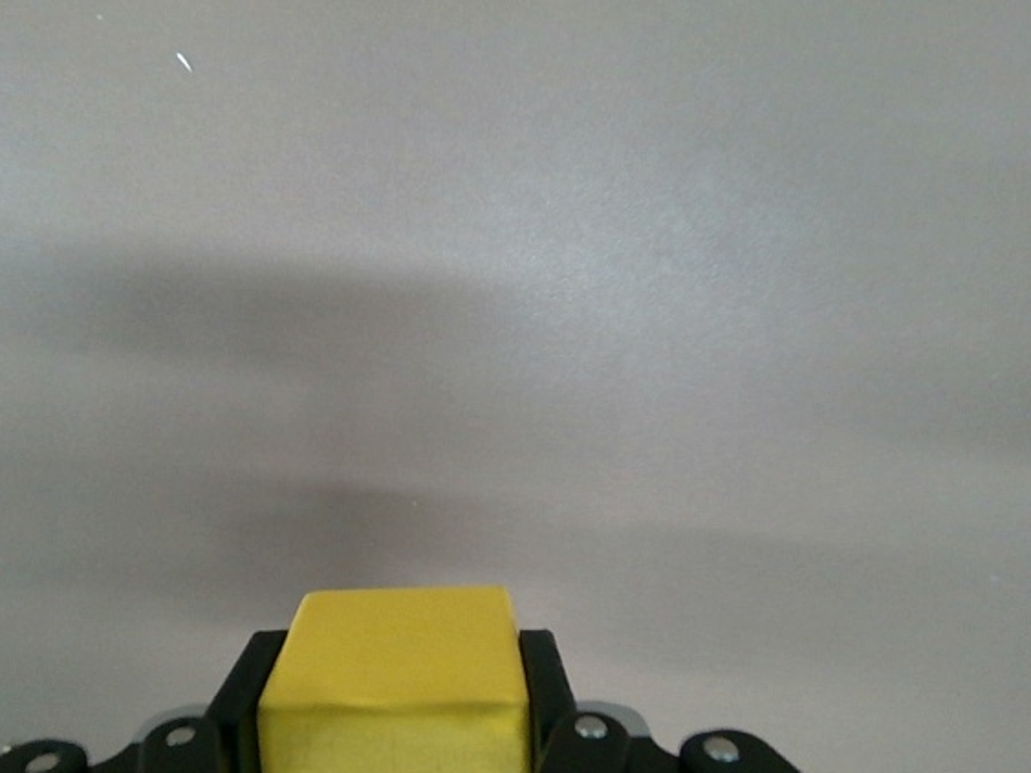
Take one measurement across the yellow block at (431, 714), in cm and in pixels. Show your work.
Real size ≈ 4.8 cm
Edges: (259, 714), (528, 714)
Size in the image = 528 − 259 = 269 px
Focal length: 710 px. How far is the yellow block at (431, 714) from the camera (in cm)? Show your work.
Depth = focal length × real size / size in the image = 710 × 4.8 / 269 = 12.7 cm
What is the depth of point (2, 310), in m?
0.254
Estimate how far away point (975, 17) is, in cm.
23.7
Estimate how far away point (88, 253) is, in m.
0.251
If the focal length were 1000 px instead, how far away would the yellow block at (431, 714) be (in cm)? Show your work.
Depth = focal length × real size / size in the image = 1000 × 4.8 / 269 = 17.8 cm
